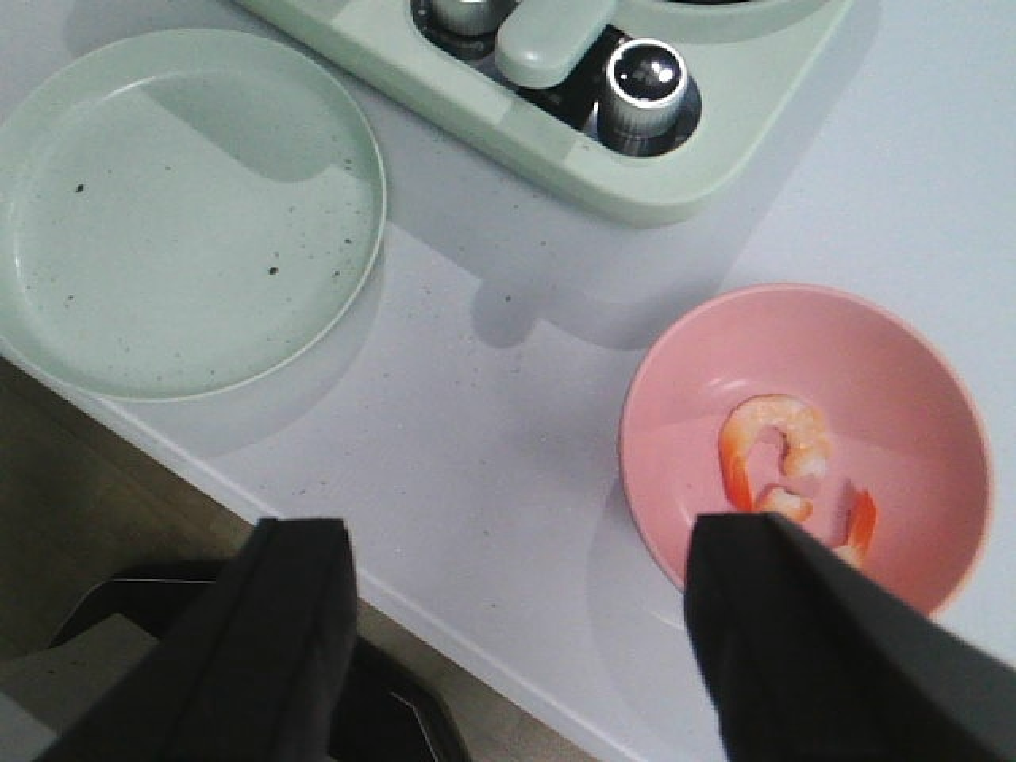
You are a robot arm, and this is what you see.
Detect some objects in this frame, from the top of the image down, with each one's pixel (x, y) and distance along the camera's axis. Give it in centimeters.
light green toy stove: [631, 111], 30.7 cm
light green plate: [184, 213], 36.9 cm
shrimp: [800, 424], 33.3 cm
pink bowl: [904, 427], 31.5 cm
shrimp: [780, 499], 32.4 cm
shrimp: [862, 519], 31.7 cm

